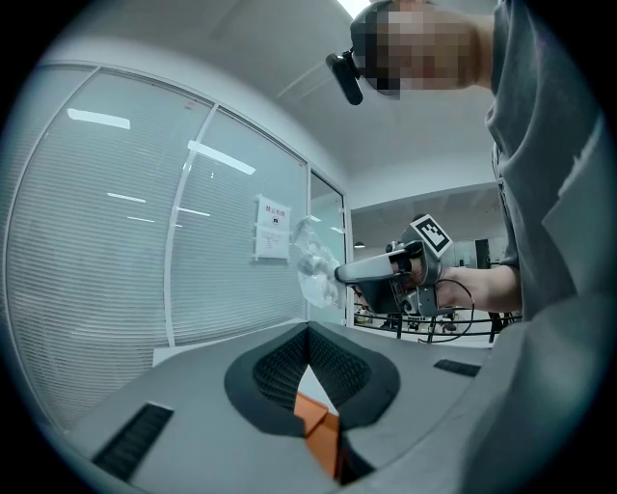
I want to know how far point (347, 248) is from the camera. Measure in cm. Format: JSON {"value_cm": 212.2}
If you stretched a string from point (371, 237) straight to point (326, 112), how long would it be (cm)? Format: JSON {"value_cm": 468.2}
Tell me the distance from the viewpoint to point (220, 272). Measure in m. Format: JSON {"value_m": 0.787}
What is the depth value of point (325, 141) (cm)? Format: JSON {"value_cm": 194.7}
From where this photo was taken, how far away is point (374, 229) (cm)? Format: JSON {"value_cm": 549.3}
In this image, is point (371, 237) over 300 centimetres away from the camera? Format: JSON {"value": true}
